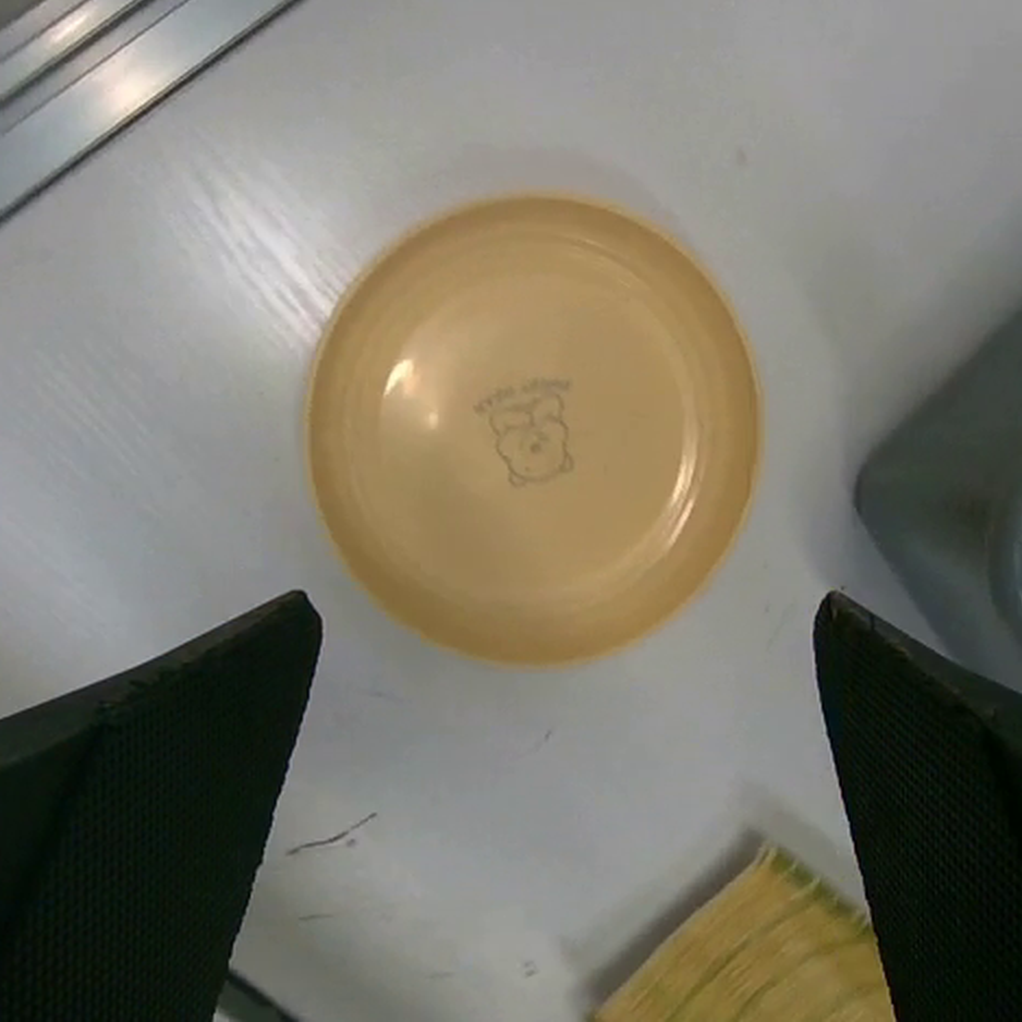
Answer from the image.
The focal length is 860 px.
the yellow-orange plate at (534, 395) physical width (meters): 0.194
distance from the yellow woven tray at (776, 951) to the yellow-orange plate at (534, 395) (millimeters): 313
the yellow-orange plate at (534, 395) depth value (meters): 0.371
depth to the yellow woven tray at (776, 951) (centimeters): 44.3
